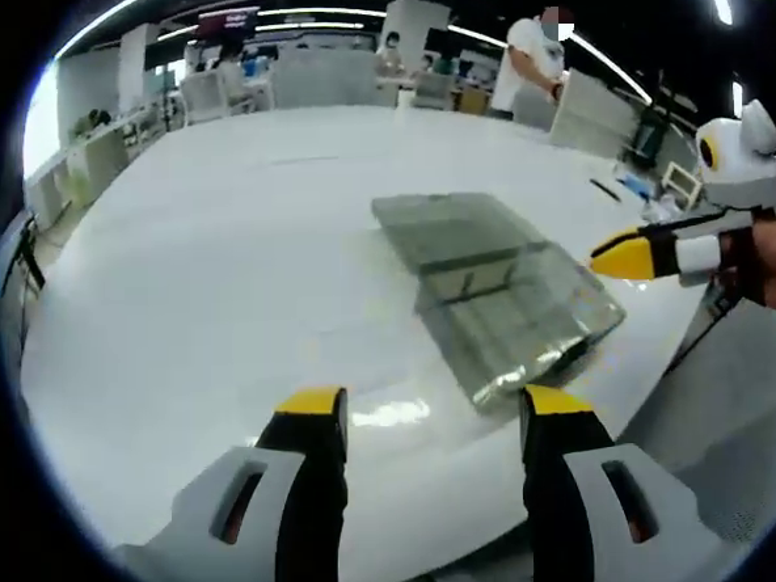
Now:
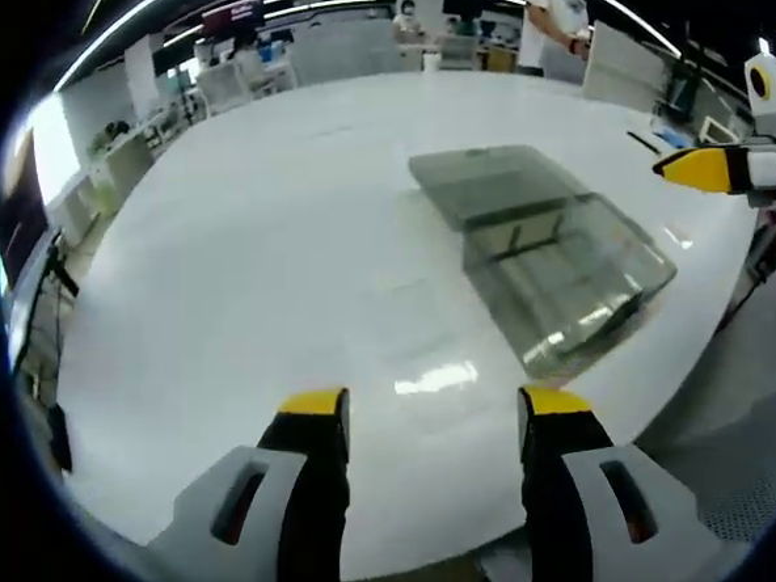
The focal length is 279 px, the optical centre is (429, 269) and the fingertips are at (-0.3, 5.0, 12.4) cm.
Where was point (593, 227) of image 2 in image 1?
[545, 274]
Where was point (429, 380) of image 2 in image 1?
[383, 413]
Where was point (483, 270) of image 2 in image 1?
[436, 313]
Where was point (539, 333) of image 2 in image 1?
[487, 375]
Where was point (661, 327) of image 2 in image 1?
[606, 369]
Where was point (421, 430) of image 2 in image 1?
[377, 460]
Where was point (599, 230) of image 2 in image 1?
[551, 277]
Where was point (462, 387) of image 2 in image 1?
[414, 421]
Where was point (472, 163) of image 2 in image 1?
[433, 207]
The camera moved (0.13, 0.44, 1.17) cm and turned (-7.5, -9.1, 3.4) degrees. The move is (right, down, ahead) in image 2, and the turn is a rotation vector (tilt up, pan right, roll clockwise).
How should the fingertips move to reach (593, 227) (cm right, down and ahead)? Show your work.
Match in image 1: (545, 274)
Lens distortion: too large to triangulate
Depth: about 25.6 cm
Right of the camera: about 17.2 cm
Down from the camera: about -4.4 cm
Offset = (right, down, depth) - fingertips = (17.2, -4.4, 25.6) - (-0.3, 5.0, 12.4) = (17.5, -9.4, 13.2) cm
Would closing now pinch that exact spot? no
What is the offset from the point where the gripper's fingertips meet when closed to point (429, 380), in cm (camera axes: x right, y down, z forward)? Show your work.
Match in image 1: (383, 413)
Lens distortion: too large to triangulate
Depth: about 16.8 cm
Right of the camera: about 0.0 cm
Down from the camera: about 7.0 cm
Offset = (right, down, depth) - fingertips = (0.0, 7.0, 16.8) - (-0.3, 5.0, 12.4) = (0.3, 2.0, 4.4) cm
Would closing now pinch that exact spot? no
